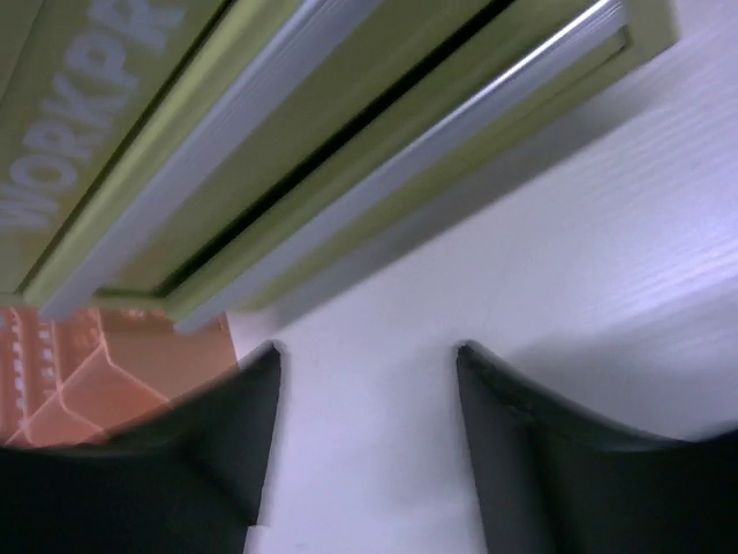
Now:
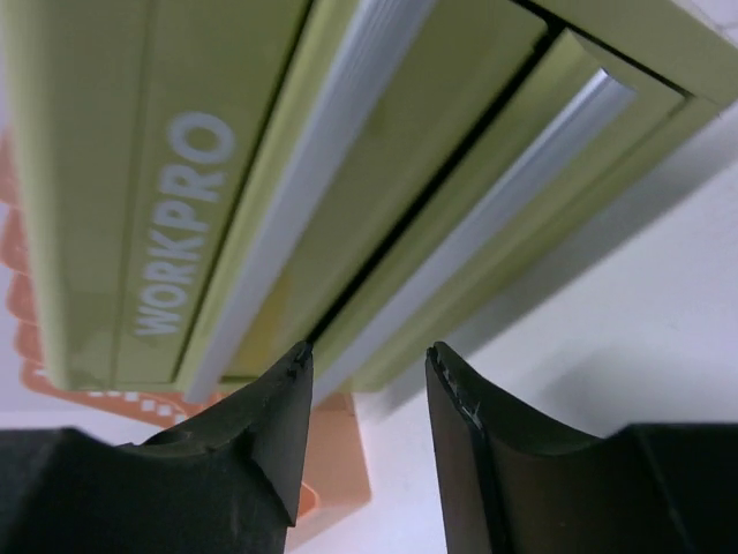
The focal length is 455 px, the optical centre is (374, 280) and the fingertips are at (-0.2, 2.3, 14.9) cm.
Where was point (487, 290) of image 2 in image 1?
[394, 213]
